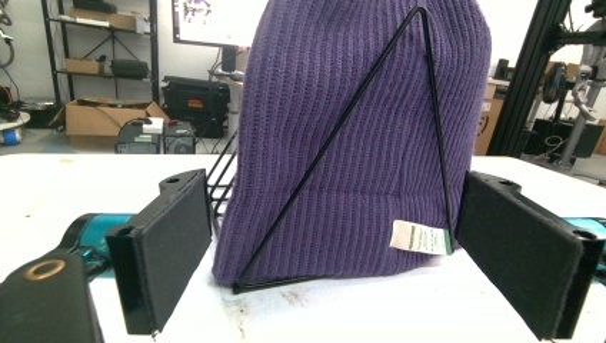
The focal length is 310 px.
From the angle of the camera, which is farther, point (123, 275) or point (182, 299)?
point (182, 299)

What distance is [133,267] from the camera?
64 millimetres

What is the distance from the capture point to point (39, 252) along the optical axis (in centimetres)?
21.3

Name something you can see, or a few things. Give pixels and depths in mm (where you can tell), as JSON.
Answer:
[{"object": "tag", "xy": [420, 237], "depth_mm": 236}, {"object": "thin black wire stand", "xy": [436, 129]}, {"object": "hat", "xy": [358, 135], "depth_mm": 196}]

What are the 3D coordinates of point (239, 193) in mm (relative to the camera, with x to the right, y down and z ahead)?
(-36, 13, 177)

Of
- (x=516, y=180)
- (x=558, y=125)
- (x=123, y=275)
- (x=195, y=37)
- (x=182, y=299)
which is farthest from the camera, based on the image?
(x=558, y=125)

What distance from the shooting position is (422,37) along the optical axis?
7.47 inches

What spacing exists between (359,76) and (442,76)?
0.066m

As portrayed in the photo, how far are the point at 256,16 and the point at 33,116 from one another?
210.5 centimetres

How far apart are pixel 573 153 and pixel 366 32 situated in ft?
12.558

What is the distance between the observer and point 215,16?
61.56 inches

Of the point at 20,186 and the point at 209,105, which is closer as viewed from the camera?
the point at 20,186

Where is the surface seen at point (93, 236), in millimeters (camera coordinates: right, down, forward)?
(-50, 16, 74)

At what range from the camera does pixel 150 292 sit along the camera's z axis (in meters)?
0.067

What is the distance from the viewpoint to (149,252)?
0.066m

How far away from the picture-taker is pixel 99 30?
2.693m

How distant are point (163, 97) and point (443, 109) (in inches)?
113.80

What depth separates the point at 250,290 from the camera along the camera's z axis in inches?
7.87
